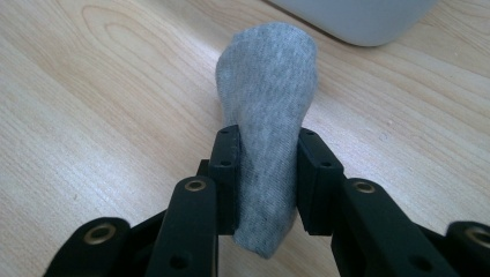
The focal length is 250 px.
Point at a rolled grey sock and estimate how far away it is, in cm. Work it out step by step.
Location: (269, 75)
Edges: (266, 23), (266, 257)
Apparent size = 257 - 23 = 234 px
Real size ≈ 8.4 cm
Distance from the camera = focal length × real size / apparent size = 250 × 8.4 / 234 = 9.0 cm
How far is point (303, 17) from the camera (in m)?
0.154
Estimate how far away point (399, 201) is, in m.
0.132
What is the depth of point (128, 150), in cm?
13.8
